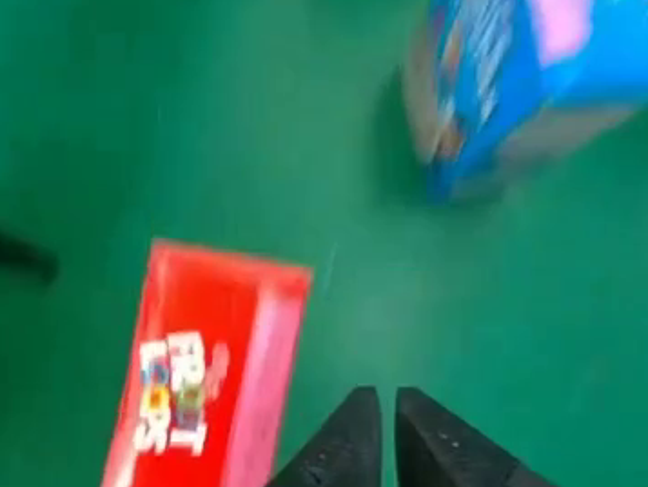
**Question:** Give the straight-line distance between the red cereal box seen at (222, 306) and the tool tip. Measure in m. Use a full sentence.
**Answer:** Measured from the fingertips, the red cereal box seen at (222, 306) is 0.060 m away.

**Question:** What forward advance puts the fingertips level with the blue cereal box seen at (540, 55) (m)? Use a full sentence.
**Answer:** The fingertips would come level with the blue cereal box seen at (540, 55) after a forward move of 0.086 m.

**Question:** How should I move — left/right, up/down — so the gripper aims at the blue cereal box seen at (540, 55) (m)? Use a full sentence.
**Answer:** The lateral and vertical move bringing the gripper in line with the blue cereal box seen at (540, 55) is 0.049 m to the right and 0.066 m up.

